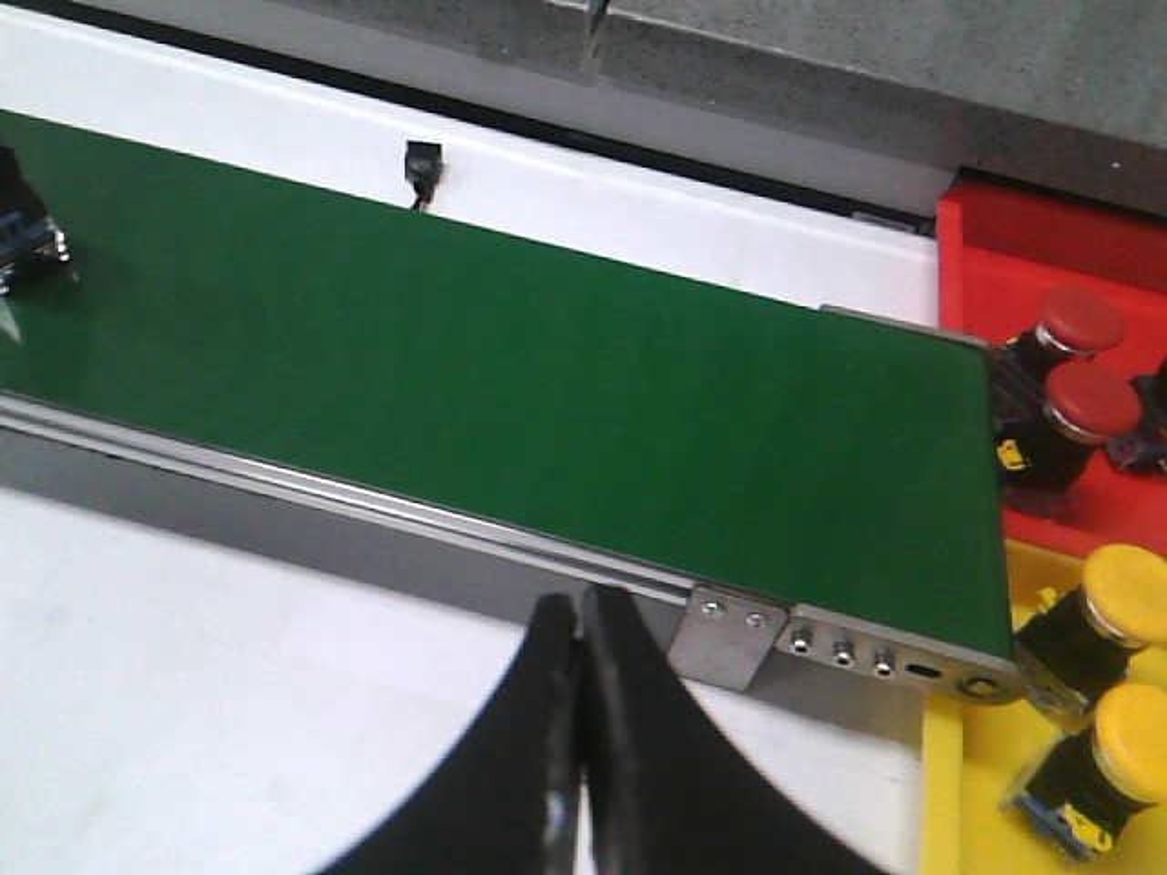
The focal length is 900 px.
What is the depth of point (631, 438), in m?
0.341
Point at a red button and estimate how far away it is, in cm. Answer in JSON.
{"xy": [1087, 392], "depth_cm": 36.8}
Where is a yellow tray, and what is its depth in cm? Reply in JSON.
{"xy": [974, 746], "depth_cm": 34.9}
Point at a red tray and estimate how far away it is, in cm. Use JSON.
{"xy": [1011, 245], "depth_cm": 53.5}
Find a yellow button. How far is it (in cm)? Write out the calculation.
Location: (1124, 578)
Opposite edges: (1125, 545), (1125, 635)
Apparent span = 635 - 545 = 90 px
Physical span ≈ 3.3 cm
Distance from the camera = focal length * physical span / apparent span = 900 * 3.3 / 90 = 33.0 cm
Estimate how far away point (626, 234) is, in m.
0.522
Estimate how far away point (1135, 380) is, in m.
0.430
